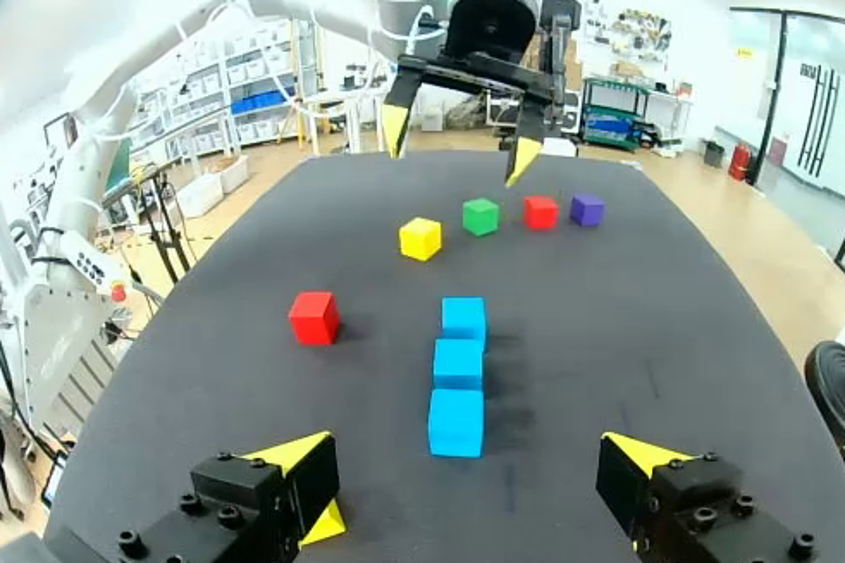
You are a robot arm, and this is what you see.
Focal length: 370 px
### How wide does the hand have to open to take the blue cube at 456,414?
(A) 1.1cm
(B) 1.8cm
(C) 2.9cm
(C)

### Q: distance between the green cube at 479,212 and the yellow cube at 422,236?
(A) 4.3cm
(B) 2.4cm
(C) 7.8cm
(C)

